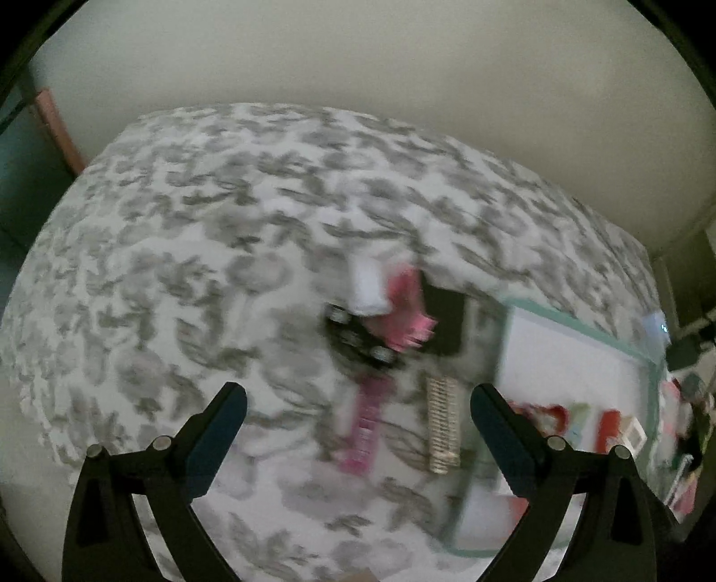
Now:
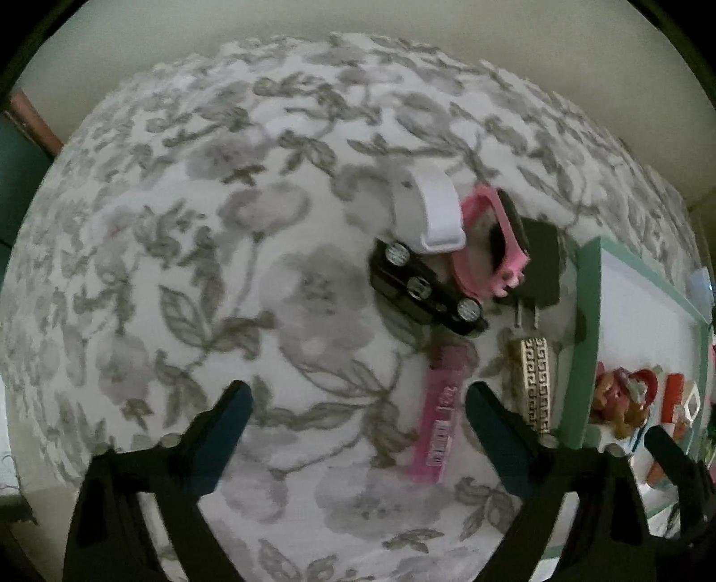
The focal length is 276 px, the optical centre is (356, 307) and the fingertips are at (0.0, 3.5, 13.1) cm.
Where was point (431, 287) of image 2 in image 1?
[360, 337]
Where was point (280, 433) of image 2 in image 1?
[255, 429]
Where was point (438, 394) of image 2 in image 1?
[363, 410]
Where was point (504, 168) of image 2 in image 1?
[440, 245]
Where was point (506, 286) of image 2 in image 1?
[416, 340]
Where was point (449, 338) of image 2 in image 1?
[376, 373]
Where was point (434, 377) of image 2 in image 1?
[362, 399]
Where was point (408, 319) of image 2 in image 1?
[346, 358]
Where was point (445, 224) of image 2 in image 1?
[371, 296]
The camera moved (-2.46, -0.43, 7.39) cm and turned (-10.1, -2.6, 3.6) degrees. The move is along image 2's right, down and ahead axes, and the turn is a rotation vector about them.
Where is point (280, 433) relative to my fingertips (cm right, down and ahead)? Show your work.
In image 1: (255, 429)
Lens distortion: too large to triangulate
Depth by eye: about 14.1 cm
Right of the camera: about -4.3 cm
Down from the camera: about 7.2 cm
From the fingertips = (right, down, depth) - fingertips = (-4.3, 7.2, 14.1) - (0.0, 3.5, 13.1) = (-4.3, 3.7, 1.0) cm
Is that point where the fingertips would close? no
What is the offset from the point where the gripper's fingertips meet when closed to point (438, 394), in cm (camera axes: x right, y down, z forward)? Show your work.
In image 1: (363, 410)
Lens distortion: too large to triangulate
Depth by eye: about 13.5 cm
Right of the camera: about 4.3 cm
Down from the camera: about 4.6 cm
From the fingertips = (right, down, depth) - fingertips = (4.3, 4.6, 13.5) - (0.0, 3.5, 13.1) = (4.3, 1.1, 0.4) cm
Is that point where the fingertips would close? maybe
